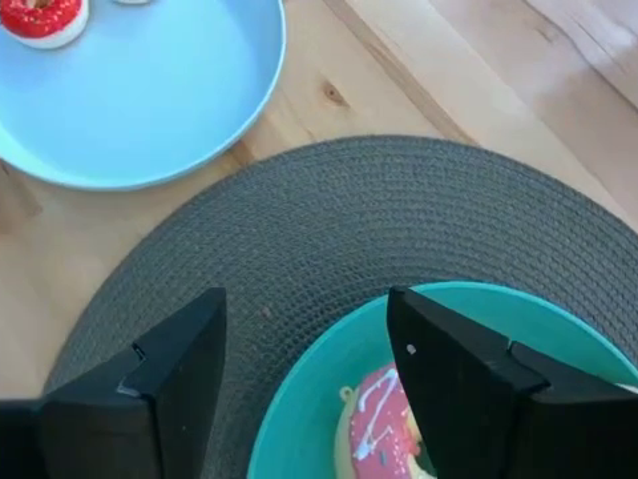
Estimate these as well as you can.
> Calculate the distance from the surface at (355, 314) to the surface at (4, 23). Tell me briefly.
Close to 24.3 centimeters.
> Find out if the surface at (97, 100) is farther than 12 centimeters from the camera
Yep.
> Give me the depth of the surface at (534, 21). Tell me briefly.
It's roughly 29.0 centimeters from the lens.
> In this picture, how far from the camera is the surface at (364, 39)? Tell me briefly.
Approximately 26.9 centimeters.
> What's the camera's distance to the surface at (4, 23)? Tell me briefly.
Somewhere near 21.8 centimeters.
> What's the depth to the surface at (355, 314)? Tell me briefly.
Somewhere near 20.1 centimeters.
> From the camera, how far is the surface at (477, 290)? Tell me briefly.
Roughly 21.2 centimeters.
